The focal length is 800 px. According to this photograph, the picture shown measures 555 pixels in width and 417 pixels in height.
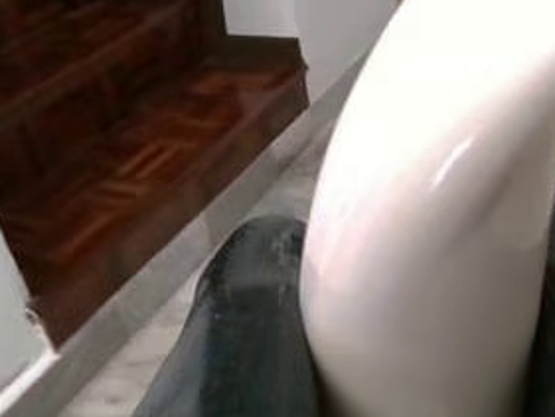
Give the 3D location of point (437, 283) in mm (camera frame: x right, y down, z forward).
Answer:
(12, 6, 58)

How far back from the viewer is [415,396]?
0.064m

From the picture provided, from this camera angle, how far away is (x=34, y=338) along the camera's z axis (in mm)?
1144

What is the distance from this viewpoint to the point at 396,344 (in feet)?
0.201

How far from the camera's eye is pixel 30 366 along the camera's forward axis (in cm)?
114.3

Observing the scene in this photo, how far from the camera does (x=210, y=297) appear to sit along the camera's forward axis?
0.073m

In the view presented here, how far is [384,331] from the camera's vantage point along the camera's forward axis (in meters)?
0.061

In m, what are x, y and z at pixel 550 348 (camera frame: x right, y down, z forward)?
(0.023, 0.012, 0.065)

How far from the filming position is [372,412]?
2.59 inches

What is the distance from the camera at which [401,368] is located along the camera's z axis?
0.063 meters

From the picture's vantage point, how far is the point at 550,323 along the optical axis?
0.215ft

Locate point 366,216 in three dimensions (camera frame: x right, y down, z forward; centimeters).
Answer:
(0.7, 0.1, 5.9)
